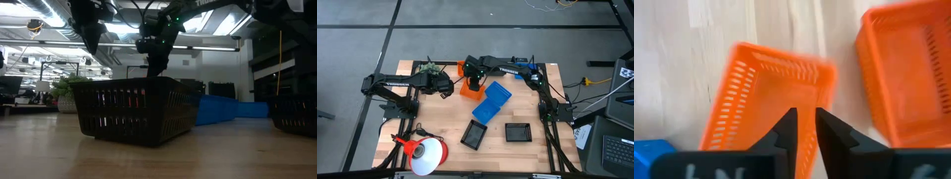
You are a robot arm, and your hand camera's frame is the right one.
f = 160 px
Question: Lateral offset, tool tip to the orange basket at x=767, y=94?
Answer: Left 4.4 cm

Question: What is the projected distance from the fingertips to the orange basket at x=767, y=94 along the approach direction?
Answer: 11.6 cm

